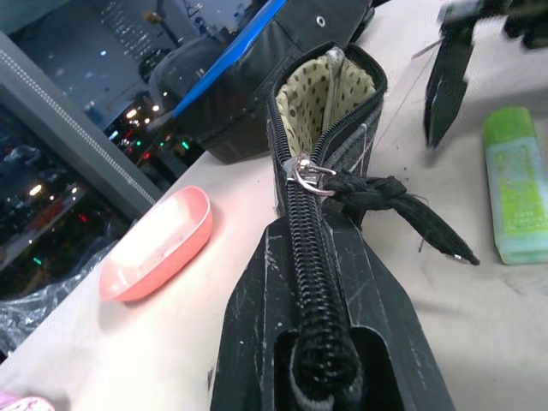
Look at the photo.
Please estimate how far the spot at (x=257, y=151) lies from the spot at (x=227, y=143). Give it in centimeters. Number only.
4.4
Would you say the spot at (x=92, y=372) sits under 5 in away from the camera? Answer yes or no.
no
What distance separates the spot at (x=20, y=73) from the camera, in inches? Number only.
23.3
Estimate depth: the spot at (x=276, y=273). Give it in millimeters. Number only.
68
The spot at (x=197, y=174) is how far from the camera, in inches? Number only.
22.1
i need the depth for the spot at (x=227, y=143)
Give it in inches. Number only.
17.5
